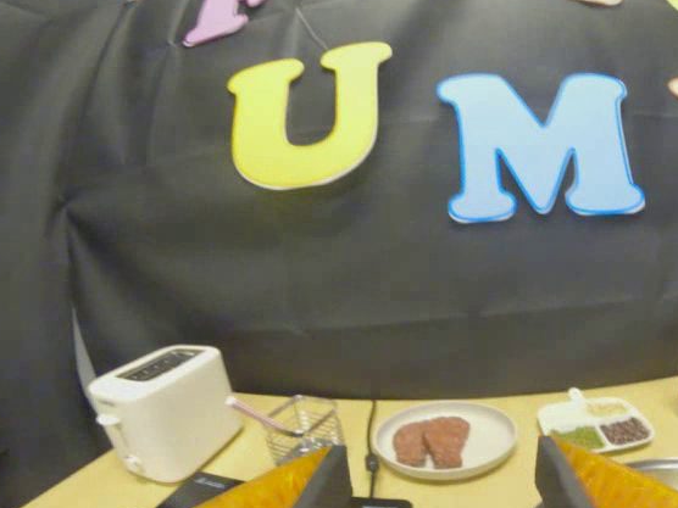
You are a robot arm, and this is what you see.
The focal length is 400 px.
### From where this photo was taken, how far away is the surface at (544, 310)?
Approximately 62.7 centimetres

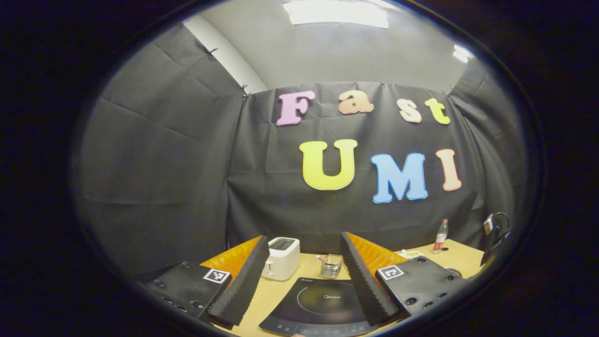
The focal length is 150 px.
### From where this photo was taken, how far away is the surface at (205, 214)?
Approximately 71.1 centimetres

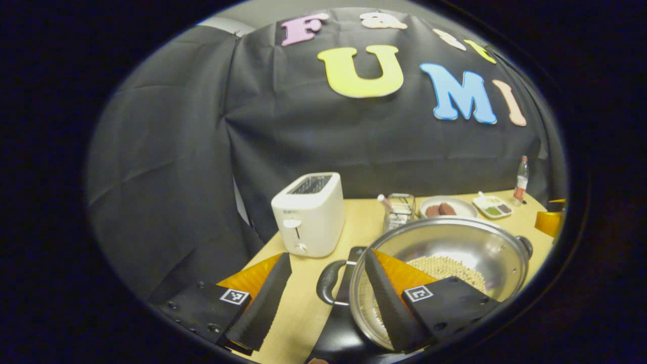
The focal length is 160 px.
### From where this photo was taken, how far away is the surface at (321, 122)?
Approximately 59.5 centimetres

